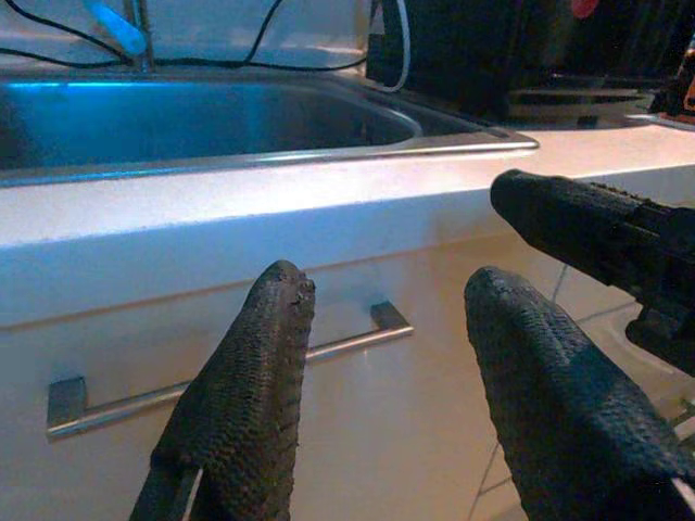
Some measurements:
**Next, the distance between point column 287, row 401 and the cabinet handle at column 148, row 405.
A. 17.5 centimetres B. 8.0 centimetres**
A

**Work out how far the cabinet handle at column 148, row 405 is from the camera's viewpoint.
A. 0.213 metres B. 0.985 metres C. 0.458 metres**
A

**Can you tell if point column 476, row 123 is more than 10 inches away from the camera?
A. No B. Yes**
B

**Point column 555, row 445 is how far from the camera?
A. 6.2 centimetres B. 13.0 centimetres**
A

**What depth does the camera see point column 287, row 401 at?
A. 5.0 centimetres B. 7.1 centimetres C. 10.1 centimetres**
B

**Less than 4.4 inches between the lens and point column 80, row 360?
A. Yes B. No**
B

